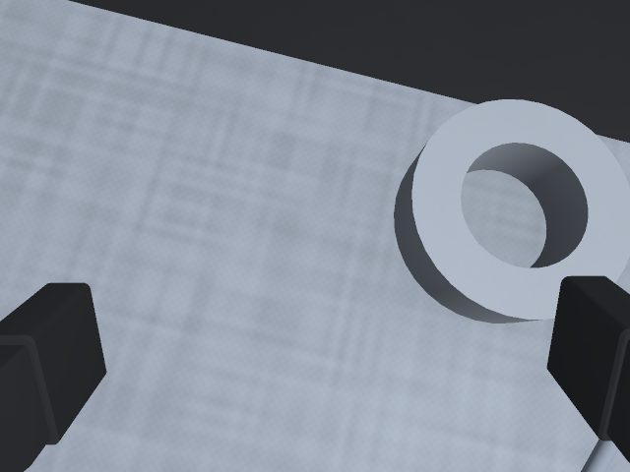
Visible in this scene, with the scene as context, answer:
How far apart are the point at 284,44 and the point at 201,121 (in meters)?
0.04

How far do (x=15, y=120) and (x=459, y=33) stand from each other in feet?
0.43

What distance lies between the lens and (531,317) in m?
0.11

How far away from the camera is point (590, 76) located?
0.490 feet

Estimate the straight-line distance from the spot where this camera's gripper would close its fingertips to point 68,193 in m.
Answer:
0.08

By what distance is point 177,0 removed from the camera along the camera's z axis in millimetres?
145

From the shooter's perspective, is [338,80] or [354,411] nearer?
[354,411]

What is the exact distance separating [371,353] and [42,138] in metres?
0.11

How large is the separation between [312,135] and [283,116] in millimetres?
10

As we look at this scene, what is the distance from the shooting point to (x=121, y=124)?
13.5 centimetres

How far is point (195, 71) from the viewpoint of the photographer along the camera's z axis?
0.14 meters

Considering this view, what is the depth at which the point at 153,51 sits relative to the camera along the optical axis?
0.14 meters

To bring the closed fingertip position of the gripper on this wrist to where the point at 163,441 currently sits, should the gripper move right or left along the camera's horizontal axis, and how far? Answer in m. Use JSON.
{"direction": "left", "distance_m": 0.039}

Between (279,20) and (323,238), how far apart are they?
0.07 meters

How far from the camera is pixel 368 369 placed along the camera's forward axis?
12.4 cm

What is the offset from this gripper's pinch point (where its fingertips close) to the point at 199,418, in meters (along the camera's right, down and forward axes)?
(-0.031, 0.026, 0.020)

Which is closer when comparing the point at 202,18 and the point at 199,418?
the point at 199,418

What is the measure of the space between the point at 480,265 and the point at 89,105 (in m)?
0.11

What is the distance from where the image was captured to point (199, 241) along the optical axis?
129mm

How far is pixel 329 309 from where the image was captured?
5.00 inches

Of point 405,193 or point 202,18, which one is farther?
point 202,18

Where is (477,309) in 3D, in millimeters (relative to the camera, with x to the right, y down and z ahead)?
(39, 18, 115)

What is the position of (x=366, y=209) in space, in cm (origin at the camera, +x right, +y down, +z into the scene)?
(1.4, -0.7, 13.4)

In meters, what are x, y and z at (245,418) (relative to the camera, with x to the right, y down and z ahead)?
(-0.017, 0.045, 0.119)

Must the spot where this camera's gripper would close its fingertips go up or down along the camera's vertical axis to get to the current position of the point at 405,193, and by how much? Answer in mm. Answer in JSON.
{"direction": "up", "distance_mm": 30}
